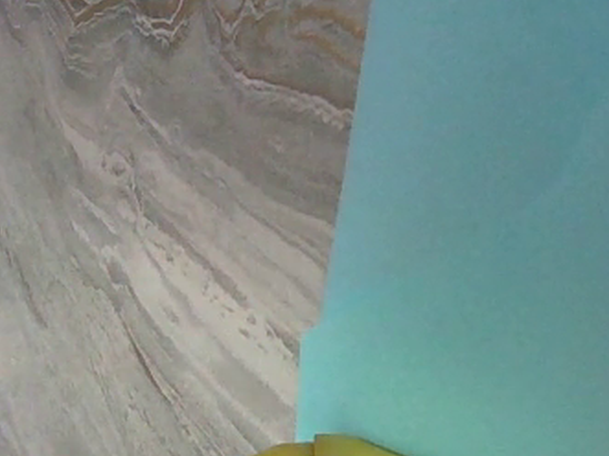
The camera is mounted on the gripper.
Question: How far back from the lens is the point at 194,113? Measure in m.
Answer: 0.120 metres.

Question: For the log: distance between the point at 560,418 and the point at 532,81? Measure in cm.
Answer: 3.1 centimetres.

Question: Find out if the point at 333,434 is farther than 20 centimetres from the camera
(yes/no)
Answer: No.

